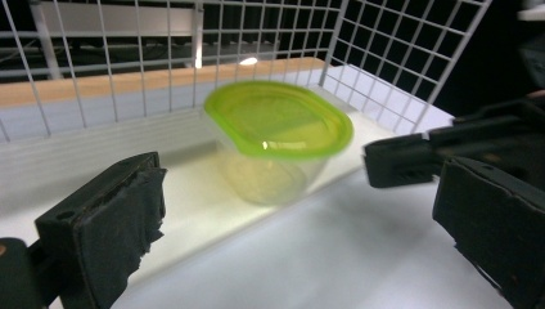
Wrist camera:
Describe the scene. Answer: A clear container with a bright green lid sits on a white surface, in front of a wire grid. Dark gripper parts reach in from the left and right edges. The background behind the grid is mostly dark.
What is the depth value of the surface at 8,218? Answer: 16.5 cm
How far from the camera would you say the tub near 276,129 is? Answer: 21.7 cm
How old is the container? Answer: The photo doesn't show how old the container is.
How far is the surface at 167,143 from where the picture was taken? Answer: 24.7 cm
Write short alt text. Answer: Green-lidded clear container near a wire grid
